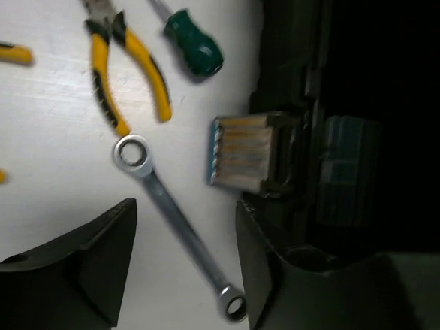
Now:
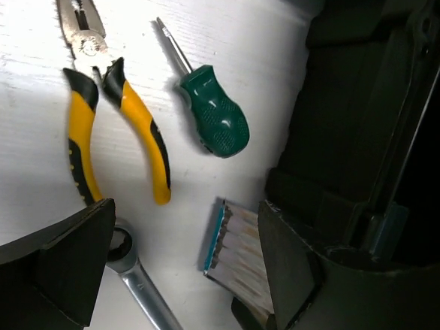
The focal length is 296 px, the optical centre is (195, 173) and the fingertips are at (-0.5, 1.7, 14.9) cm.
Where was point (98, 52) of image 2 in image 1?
[106, 7]
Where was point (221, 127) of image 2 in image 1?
[200, 51]
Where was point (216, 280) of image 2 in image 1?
[220, 184]
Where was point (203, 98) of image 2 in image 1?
[184, 32]
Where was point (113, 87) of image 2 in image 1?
[119, 31]
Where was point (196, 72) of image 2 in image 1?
[177, 13]
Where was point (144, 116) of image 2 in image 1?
[143, 49]
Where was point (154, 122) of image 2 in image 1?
[151, 55]
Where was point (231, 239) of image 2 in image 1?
[226, 147]
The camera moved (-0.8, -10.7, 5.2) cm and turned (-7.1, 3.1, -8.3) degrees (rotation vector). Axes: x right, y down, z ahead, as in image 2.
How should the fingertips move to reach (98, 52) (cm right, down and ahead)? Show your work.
Same point in image 1: (106, 7)
Lens distortion: small
Without the rotation = (106, 7) rotated by (7.1, -3.1, 8.3) degrees = (110, -62)
Parallax in y = -62 − 52 = -114 px
Pixels from centre = -62 − 173 = -235 px
Depth = (focal length × move down − pixels from centre × move ahead) ÷ parallax = (296 × (-10.7) − (-235) × 5.2) ÷ (-114) = (-3167.2 − (-1222)) ÷ (-114) = -1945.2 ÷ (-114) = 17.1 cm
Right of the camera = (x − centre x) × depth ÷ focal length = (98 − 195) × 17.1 ÷ 296 = -5.6 cm
Down from the camera = (y − centre y) × depth ÷ focal length = (52 − 173) × 17.1 ÷ 296 = -7.0 cm
Offset = (right, down, depth) − fingertips = (-5.6, -7.0, 17.1) − (-0.5, 1.7, 14.9) = (-5.1, -8.7, 2.2) cm
Is that point where the fingertips would close? no
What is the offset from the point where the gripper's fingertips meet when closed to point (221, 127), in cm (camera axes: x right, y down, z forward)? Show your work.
Same point in image 1: (200, 51)
Lens distortion: small
Without the rotation = (200, 51) rotated by (7.1, -3.1, 8.3) degrees = (205, 7)
Parallax in y = 7 − 127 = -120 px
Pixels from centre = 7 − 173 = -166 px
Depth = (focal length × move down − pixels from centre × move ahead) ÷ parallax = (296 × (-10.7) − (-166) × 5.2) ÷ (-120) = (-3167.2 − (-863.2)) ÷ (-120) = -2304 ÷ (-120) = 19.2 cm
Right of the camera = (x − centre x) × depth ÷ focal length = (221 − 195) × 19.2 ÷ 296 = 1.7 cm
Down from the camera = (y − centre y) × depth ÷ focal length = (127 − 173) × 19.2 ÷ 296 = -3.0 cm
Offset = (right, down, depth) − fingertips = (1.7, -3.0, 19.2) − (-0.5, 1.7, 14.9) = (2.2, -4.7, 4.3) cm
Is that point where the fingertips would close? no
